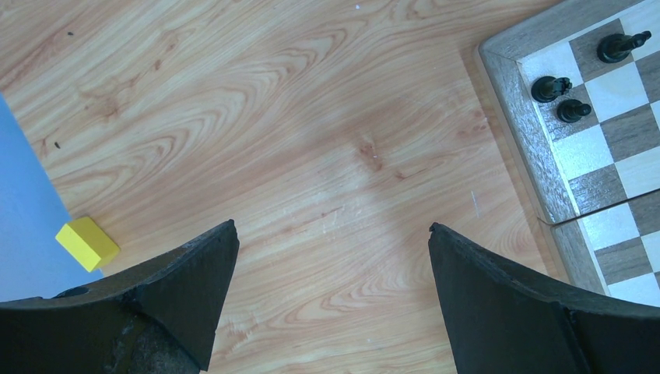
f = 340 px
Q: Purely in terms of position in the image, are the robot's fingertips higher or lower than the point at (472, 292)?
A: higher
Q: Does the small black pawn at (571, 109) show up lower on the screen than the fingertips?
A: no
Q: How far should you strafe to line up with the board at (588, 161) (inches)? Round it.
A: right: 7 inches
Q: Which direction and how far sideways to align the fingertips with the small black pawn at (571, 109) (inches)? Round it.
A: right: 6 inches
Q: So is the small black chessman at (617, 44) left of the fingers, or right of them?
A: right
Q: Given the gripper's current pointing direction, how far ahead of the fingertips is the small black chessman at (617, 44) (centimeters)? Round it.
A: 12 centimeters
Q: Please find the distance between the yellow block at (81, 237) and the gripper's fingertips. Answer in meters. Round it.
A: 0.31 meters
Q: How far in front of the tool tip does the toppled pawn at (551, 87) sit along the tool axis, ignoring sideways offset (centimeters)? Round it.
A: 11 centimeters
